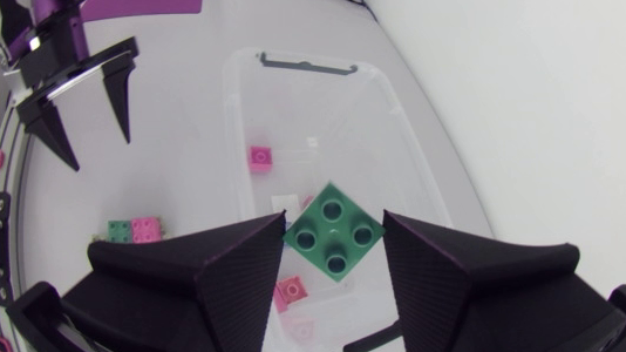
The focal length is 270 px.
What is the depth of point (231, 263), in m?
0.065
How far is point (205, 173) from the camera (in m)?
0.338
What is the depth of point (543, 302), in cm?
4.0
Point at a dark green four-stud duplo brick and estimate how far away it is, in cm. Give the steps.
Location: (333, 231)
Edge pixels: (309, 261), (358, 205)
Size in the image = √((358 − 309)² + (261 − 205)²) = 74 px
True size ≈ 3.5 cm
Depth = focal length × true size / size in the image = 270 × 3.5 / 74 = 12.8 cm
